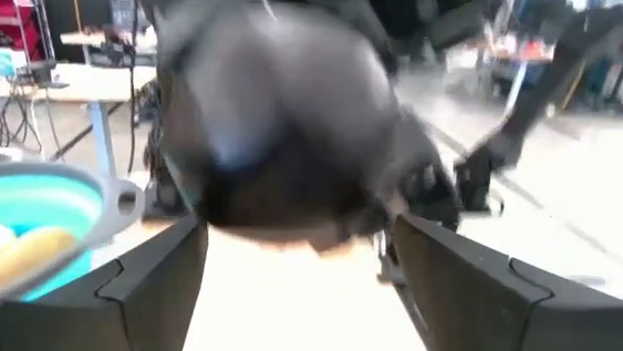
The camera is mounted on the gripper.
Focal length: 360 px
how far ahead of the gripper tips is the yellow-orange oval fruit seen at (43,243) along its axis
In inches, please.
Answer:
5.3in.
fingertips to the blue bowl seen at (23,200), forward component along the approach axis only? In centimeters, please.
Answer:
19.3cm.
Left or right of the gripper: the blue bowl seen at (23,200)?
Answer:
Left.
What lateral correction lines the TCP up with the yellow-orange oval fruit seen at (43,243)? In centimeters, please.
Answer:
Left: 18.2cm.
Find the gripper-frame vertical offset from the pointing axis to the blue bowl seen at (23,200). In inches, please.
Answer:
Down: 3.1in.
